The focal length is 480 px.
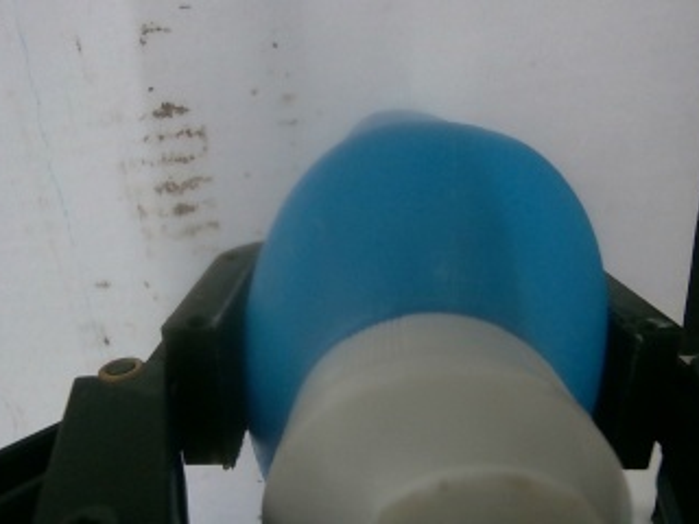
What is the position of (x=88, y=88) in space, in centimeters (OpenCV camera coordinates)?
(-11.9, -7.9, 21.5)

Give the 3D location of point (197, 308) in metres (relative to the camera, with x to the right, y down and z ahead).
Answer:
(-0.025, 0.008, 0.078)

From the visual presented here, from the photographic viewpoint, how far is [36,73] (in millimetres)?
214

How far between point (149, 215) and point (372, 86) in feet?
0.401

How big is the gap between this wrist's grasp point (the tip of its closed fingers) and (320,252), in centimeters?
4.1

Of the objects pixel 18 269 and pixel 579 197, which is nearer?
pixel 579 197

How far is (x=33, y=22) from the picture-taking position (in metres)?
0.208

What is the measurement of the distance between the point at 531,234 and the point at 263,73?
0.545 feet

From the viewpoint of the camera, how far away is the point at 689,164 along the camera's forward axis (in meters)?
0.210

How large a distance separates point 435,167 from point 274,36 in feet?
0.513

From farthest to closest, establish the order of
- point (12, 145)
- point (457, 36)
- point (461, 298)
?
point (12, 145) → point (457, 36) → point (461, 298)

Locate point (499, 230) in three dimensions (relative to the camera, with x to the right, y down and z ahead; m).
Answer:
(0.025, -0.005, 0.078)

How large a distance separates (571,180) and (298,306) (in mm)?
182

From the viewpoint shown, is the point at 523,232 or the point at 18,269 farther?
the point at 18,269

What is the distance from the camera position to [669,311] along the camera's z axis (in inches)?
9.01

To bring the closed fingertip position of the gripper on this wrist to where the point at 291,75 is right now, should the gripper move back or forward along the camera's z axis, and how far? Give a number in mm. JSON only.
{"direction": "forward", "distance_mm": 95}

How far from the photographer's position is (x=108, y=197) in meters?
0.229

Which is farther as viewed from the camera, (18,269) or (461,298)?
(18,269)

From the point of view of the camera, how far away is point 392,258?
73mm

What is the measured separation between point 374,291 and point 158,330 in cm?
20.6

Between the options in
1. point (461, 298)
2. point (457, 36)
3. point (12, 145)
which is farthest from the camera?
point (12, 145)

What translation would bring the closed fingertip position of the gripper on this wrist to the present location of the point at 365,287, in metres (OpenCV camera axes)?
(-0.008, -0.004, -0.041)

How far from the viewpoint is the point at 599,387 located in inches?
3.20

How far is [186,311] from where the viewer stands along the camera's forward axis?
7.7 centimetres

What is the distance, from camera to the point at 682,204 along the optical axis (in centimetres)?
21.5

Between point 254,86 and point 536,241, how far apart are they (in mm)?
168

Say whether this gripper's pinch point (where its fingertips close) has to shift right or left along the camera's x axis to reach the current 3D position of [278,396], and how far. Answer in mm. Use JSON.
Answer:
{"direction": "left", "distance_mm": 22}
